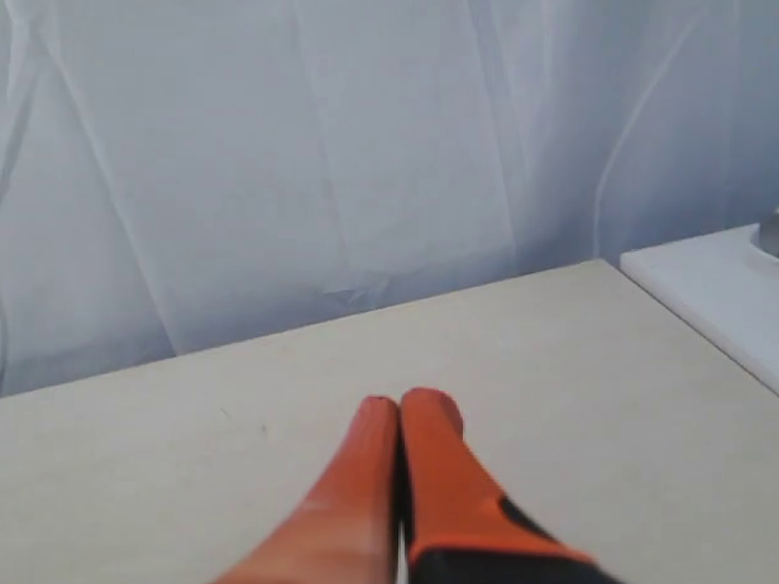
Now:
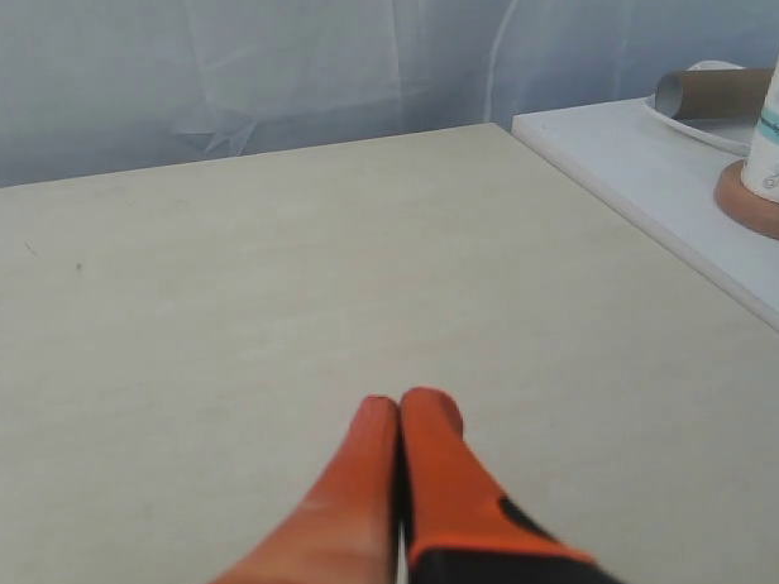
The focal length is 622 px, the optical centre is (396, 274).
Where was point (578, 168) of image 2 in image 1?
[687, 312]
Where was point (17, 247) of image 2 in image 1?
[214, 411]
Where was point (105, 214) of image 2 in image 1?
[277, 375]
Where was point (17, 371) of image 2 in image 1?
[229, 530]
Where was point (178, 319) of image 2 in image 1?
hidden
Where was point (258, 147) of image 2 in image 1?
[392, 296]
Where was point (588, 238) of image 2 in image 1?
[702, 387]
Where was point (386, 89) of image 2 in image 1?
[499, 237]
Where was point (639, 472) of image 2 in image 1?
out of view
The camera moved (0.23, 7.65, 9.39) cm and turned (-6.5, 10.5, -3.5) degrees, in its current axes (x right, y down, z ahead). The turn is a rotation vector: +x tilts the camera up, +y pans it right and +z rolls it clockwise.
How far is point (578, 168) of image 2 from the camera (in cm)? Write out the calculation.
Same point in image 1: (687, 312)
Lens distortion: small
Corrected for the turn = (687, 312) rotated by (6.5, -10.5, 3.5) degrees = (557, 254)
Parallax in y = 254 - 168 = 86 px
Pixels from centre = 254 - 274 = -20 px
Depth = (focal length × move down - pixels from centre × move ahead) / parallax = (622 × 7.65 - (-20) × 9.39) / 86 = (4758.3 - (-187.8)) / 86 = 4946.1 / 86 = 57.5 cm
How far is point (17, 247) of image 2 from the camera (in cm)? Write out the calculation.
Same point in image 1: (214, 411)
Lens distortion: small
Corrected for the turn = (214, 411) rotated by (6.5, -10.5, 3.5) degrees = (80, 330)
Parallax in y = 330 - 247 = 83 px
Pixels from centre = 330 - 274 = 56 px
Depth = (focal length × move down - pixels from centre × move ahead) / parallax = (622 × 7.65 - 56 × 9.39) / 83 = (4758.3 - 525.84) / 83 = 4232.46 / 83 = 51.0 cm
